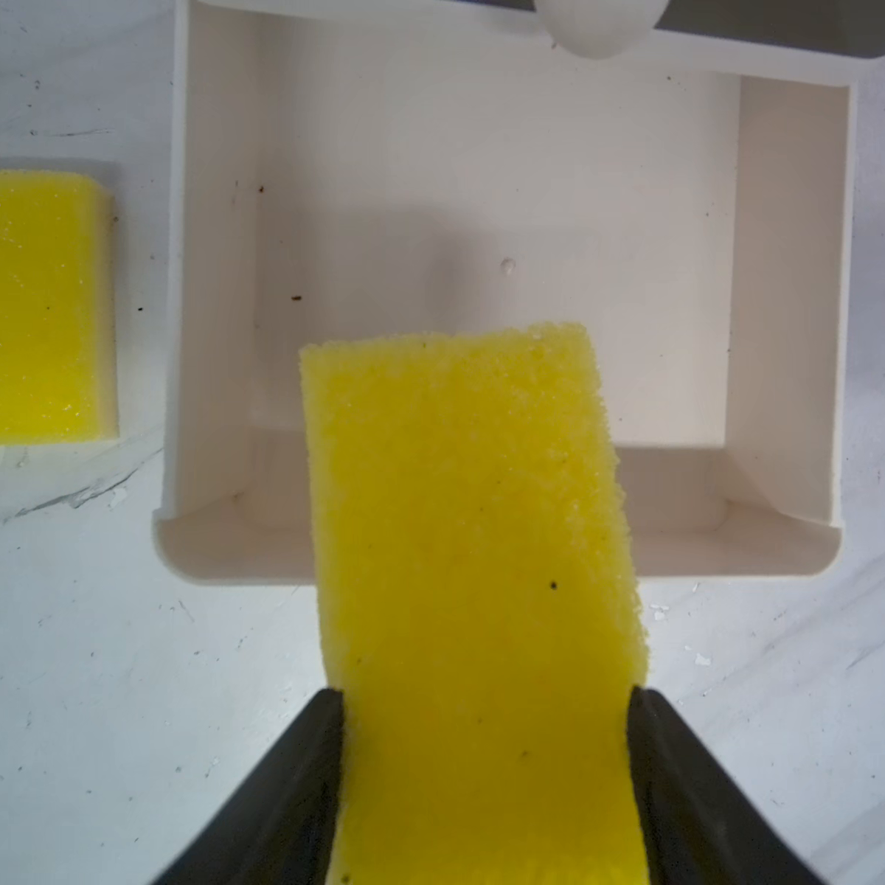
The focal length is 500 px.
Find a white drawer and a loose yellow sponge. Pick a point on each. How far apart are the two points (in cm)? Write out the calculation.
White drawer: at (793, 307), depth ≈ 17.4 cm
Loose yellow sponge: at (15, 307), depth ≈ 21.9 cm
Difference across the image ≈ 31.6 cm
Depth difference = 21.9 - 17.4 = 4.5 cm
Straight-line distance = sqrt(difference across the image^2 + depth difference^2) = sqrt(31.6^2 + 4.5^2) = 31.9 cm
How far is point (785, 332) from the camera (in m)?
0.178
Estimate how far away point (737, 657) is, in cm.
28.8
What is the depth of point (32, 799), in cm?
23.3
